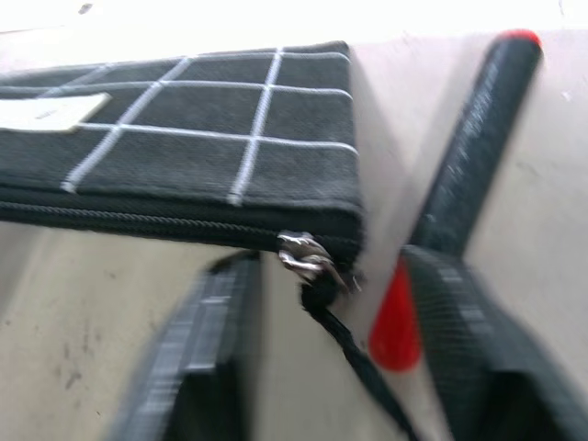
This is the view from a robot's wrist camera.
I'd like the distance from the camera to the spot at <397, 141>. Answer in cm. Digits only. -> 14.1
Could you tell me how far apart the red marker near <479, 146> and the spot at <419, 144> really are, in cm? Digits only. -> 2.1
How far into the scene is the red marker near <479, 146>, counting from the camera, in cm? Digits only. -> 12.6
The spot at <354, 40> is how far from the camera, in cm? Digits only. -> 16.7
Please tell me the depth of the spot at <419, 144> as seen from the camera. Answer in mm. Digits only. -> 138
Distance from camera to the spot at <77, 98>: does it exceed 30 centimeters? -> no
